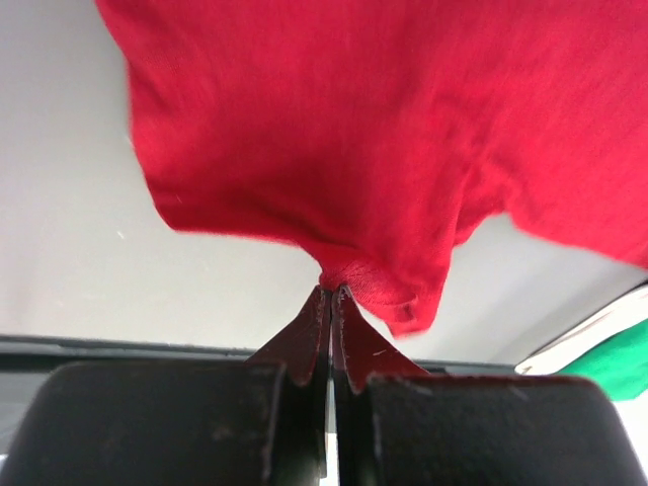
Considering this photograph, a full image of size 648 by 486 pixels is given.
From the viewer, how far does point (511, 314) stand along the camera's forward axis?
35.2 centimetres

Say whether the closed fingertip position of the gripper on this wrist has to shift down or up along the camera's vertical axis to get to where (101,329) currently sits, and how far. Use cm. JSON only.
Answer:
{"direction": "down", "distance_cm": 3.2}

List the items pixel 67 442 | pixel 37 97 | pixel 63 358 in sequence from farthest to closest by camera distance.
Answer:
pixel 63 358 → pixel 37 97 → pixel 67 442

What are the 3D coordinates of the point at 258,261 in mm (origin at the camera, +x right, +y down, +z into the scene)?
(-39, 10, 221)

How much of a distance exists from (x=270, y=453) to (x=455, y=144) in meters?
0.178

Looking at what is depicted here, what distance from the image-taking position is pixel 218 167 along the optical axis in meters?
0.168

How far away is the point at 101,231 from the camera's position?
180mm

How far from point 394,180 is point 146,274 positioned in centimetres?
13.7

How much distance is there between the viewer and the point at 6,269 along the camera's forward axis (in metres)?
0.184

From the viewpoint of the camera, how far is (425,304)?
260 mm

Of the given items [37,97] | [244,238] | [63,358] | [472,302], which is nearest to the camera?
[37,97]

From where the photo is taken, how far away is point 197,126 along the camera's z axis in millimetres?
152

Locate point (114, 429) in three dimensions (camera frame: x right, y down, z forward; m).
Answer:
(-0.017, 0.015, 0.031)

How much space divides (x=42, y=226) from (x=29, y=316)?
2.73 inches

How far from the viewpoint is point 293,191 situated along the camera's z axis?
18.5cm

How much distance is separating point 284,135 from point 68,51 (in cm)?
7.8

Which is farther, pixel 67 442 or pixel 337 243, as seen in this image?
pixel 337 243

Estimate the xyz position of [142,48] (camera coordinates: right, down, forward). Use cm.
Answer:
(-6.0, -6.3, 12.6)

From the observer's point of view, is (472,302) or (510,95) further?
(472,302)

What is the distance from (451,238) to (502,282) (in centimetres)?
11.0

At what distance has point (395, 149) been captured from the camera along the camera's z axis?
0.594 ft

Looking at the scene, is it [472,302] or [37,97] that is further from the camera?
[472,302]

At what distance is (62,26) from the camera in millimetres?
121

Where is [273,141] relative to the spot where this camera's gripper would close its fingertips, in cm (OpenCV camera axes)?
(-2.4, -6.2, 1.7)

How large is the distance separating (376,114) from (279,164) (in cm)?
4.7

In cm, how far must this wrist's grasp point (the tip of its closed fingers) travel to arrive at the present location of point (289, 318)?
12.8

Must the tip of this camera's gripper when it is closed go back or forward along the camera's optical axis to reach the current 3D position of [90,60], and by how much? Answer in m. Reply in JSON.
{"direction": "back", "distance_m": 0.020}
